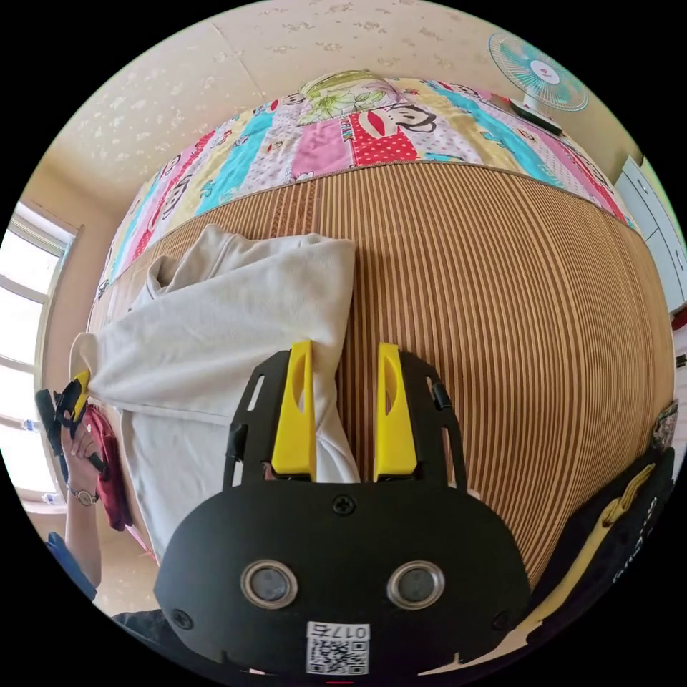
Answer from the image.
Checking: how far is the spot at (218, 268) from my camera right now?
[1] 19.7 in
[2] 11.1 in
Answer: [2] 11.1 in
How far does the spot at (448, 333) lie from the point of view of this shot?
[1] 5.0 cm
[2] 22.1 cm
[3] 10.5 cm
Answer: [2] 22.1 cm
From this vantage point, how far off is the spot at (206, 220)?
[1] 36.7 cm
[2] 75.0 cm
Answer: [1] 36.7 cm
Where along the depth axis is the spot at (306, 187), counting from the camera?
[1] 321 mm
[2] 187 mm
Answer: [1] 321 mm
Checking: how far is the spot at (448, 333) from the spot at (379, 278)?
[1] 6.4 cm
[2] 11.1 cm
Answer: [2] 11.1 cm
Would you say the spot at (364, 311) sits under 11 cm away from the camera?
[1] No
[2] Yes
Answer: [1] No
